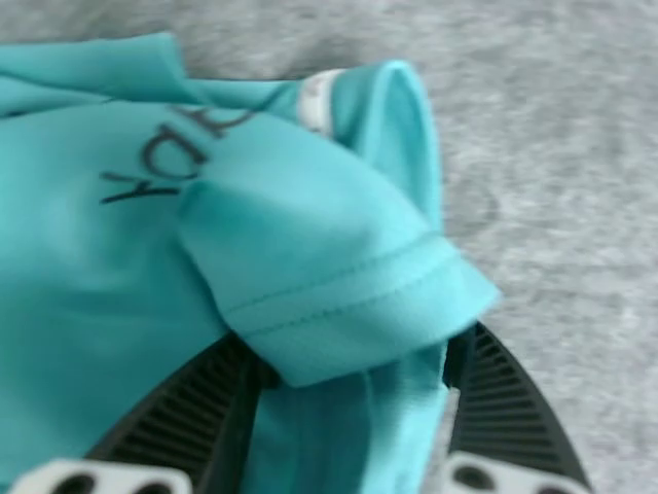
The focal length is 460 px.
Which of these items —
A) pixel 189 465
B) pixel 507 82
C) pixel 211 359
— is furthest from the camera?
pixel 507 82

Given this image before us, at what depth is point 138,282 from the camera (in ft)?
0.413

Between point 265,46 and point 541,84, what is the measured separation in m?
0.079

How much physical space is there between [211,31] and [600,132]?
0.115 meters

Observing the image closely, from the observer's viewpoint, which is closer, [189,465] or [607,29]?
[189,465]

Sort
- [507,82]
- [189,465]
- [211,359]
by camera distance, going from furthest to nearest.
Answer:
[507,82] → [211,359] → [189,465]

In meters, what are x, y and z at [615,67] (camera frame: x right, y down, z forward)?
(0.075, -0.048, 0.125)

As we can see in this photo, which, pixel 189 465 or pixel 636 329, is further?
pixel 636 329

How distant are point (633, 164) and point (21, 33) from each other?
0.619 ft

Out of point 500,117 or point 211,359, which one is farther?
point 500,117

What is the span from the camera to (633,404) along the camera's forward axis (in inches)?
4.96

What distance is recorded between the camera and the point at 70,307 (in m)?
0.126

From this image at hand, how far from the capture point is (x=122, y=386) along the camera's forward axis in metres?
0.126

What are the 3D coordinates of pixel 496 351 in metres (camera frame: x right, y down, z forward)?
(0.036, 0.024, 0.107)

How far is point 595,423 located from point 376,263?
0.080 m

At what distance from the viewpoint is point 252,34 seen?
0.138 meters

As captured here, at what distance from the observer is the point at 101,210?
12.6 cm

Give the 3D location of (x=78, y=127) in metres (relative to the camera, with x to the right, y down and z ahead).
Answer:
(-0.070, -0.033, 0.127)

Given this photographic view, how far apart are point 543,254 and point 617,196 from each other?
25mm

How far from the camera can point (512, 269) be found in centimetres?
12.9

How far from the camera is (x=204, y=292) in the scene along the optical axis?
124mm

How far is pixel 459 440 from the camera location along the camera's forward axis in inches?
3.35

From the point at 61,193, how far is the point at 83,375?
0.049 meters
